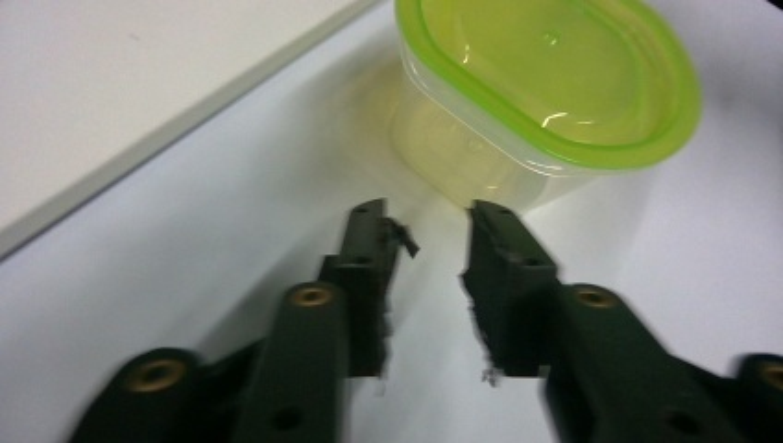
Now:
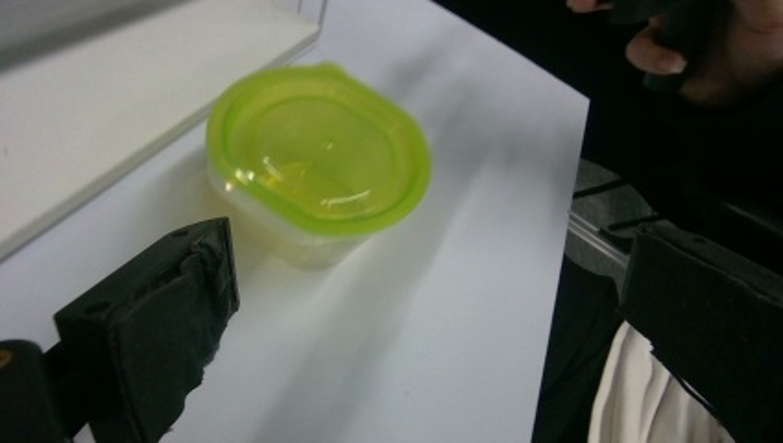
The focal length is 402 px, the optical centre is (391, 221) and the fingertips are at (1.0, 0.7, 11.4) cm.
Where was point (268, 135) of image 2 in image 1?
[474, 16]
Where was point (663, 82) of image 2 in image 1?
out of view
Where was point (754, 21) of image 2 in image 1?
out of view
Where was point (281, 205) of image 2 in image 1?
[508, 111]
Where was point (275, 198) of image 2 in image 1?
[499, 100]
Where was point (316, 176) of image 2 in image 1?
[534, 79]
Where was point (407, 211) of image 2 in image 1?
[677, 145]
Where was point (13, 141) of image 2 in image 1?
[144, 26]
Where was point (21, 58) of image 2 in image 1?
out of view
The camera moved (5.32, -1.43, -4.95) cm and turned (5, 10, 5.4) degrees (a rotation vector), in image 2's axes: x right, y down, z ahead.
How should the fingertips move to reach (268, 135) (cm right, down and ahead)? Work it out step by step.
In image 1: (474, 16)
Lens distortion: small
Without the rotation = (474, 16) rotated by (-5, -10, -5.4) degrees = (384, 58)
Shift in x = 384 - 268 = 116 px
Pixels from centre = 384 - 391 = -7 px
Depth = (focal length * move right - pixels from centre * move ahead) / shift = (402 * 5.32 - (-7) * (-4.95)) / 116 = (2138.64 - 34.65) / 116 = 2103.99 / 116 = 18.1 cm
Right of the camera = (x - centre x) * depth / focal length = (268 - 391) * 18.1 / 402 = -5.5 cm
Down from the camera = (y - centre y) * depth / focal length = (135 - 221) * 18.1 / 402 = -3.9 cm
Offset = (right, down, depth) - fingertips = (-5.5, -3.9, 18.1) - (1.0, 0.7, 11.4) = (-6.5, -4.6, 6.7) cm
Between the fingers? no
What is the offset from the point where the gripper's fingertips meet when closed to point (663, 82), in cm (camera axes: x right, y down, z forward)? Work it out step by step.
In image 1: out of view, so can't triangulate
Depth ~ 26.6 cm
Right of the camera ~ 18.2 cm
Down from the camera ~ -9.4 cm
Offset = (right, down, depth) - fingertips = (18.2, -9.4, 26.6) - (1.0, 0.7, 11.4) = (17.2, -10.1, 15.2) cm
Between the fingers? no
